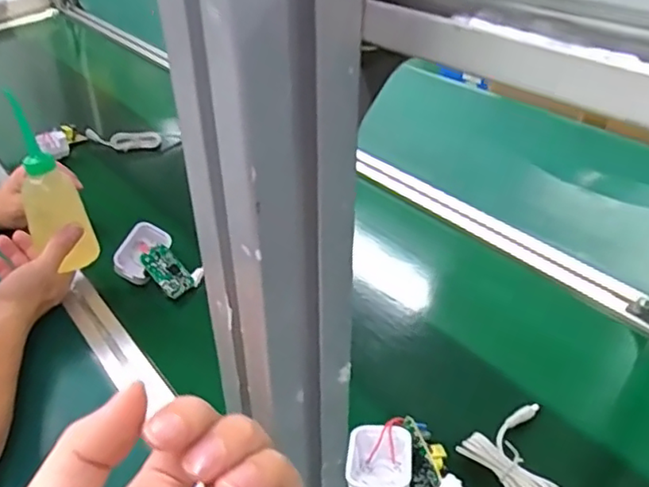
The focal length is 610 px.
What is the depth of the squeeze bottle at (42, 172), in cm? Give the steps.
Endpoints: (5, 90), (76, 271)
Physical span ~ 19.9 cm
Apparent span = sqrt((76 - 5)**2 + (271 - 90)**2) = 194 px
Distance = focal length * physical span / apparent span = 610 * 19.9 / 194 = 62.6 cm
